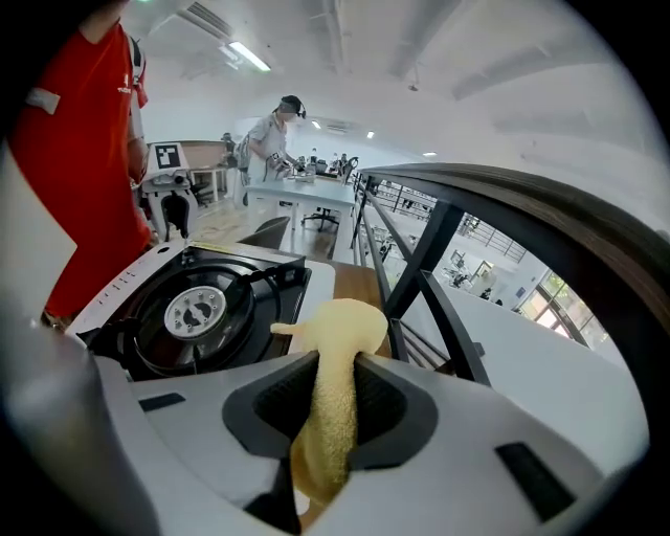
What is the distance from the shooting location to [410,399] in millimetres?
48

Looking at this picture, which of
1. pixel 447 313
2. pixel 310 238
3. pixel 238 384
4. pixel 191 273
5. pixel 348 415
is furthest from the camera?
pixel 310 238

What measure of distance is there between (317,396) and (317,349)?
0.031 m

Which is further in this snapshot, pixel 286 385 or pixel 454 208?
pixel 454 208

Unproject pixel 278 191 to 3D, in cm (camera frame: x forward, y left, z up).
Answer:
(93.3, 35.9, 53.1)

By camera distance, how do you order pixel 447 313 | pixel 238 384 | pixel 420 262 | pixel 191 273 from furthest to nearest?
1. pixel 420 262
2. pixel 447 313
3. pixel 191 273
4. pixel 238 384

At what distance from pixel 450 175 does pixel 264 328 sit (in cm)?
37.2

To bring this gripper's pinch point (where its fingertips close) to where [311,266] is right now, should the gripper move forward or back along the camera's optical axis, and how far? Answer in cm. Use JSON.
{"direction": "forward", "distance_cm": 12.3}

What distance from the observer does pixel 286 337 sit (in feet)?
0.451

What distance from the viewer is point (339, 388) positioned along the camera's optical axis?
0.276 ft

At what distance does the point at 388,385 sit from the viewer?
62mm

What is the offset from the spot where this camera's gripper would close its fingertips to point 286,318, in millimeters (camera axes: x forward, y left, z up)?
(45, 41, 6)

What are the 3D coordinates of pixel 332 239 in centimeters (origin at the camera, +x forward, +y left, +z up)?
(230.9, 2.4, 49.1)

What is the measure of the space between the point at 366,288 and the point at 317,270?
0.152m

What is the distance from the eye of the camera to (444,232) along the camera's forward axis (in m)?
0.285

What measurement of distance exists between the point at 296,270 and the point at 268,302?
0.057 m

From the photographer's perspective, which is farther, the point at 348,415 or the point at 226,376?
the point at 348,415

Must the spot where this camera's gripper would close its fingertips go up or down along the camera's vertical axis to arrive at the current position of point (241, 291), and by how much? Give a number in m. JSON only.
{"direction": "up", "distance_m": 0.031}

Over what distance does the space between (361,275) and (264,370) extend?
324 mm

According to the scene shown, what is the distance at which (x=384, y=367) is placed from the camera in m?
0.076

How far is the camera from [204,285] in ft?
0.523

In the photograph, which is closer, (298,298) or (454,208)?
(298,298)

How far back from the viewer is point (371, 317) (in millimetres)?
114

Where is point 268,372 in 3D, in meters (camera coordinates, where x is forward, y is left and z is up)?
(0.068, 0.033, -0.050)

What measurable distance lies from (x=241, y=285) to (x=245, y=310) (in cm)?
3.8

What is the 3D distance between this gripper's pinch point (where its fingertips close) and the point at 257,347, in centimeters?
6.3

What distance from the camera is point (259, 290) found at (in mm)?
171
